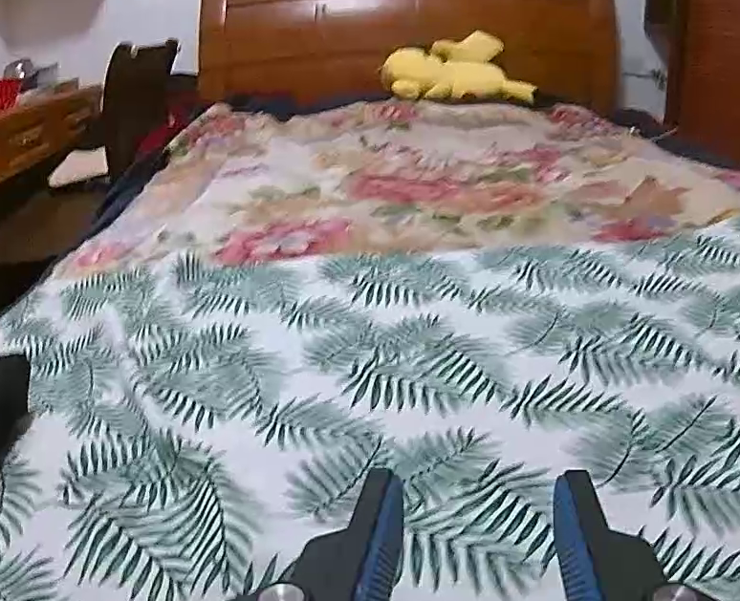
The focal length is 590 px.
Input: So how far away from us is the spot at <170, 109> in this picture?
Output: approximately 166 centimeters
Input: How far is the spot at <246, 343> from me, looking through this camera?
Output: approximately 60 centimeters
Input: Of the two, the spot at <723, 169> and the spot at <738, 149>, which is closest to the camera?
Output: the spot at <723, 169>
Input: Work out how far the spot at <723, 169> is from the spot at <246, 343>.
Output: approximately 100 centimeters
